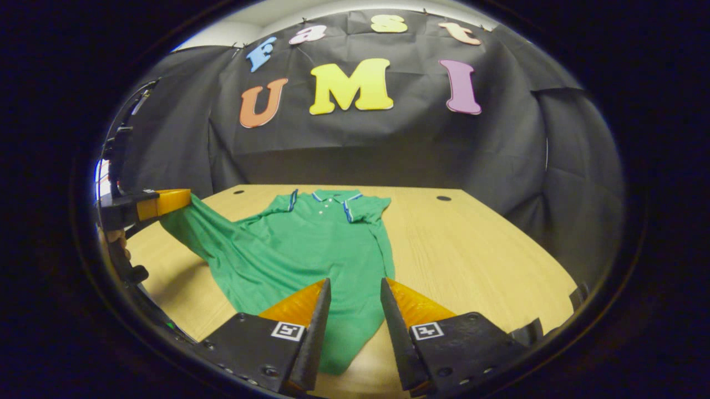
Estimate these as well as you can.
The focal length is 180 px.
Compare the depth of pixel 313,108 and the shirt at pixel 310,250. Which is farther? Answer in a sentence.
In terms of distance to the camera, between pixel 313,108 and the shirt at pixel 310,250 the larger belongs to pixel 313,108.
Does the collar at pixel 332,194 lie beyond 1 m of the camera?
No.
How far into the scene is pixel 465,92, counting from the camera? A rough figure will do. Answer in a sentence.
In camera coordinates, pixel 465,92 has a depth of 0.46 m.
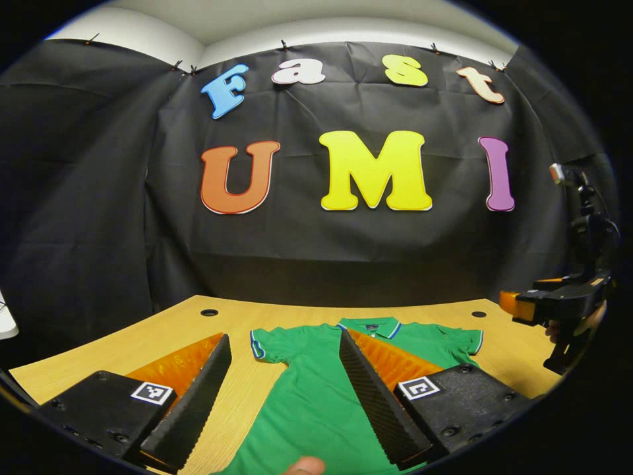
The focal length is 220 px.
Compare the depth of pixel 211,130 and pixel 322,371. Which is farther? Answer in a sentence.
In terms of distance to the camera, between pixel 211,130 and pixel 322,371 the larger belongs to pixel 211,130.
Does pixel 305,161 lie beyond 0.3 m of the camera?
Yes.
How far into the scene is pixel 285,328, counting from the camera? A rough figure will do. Answer in a sentence.
In camera coordinates, pixel 285,328 has a depth of 0.49 m.
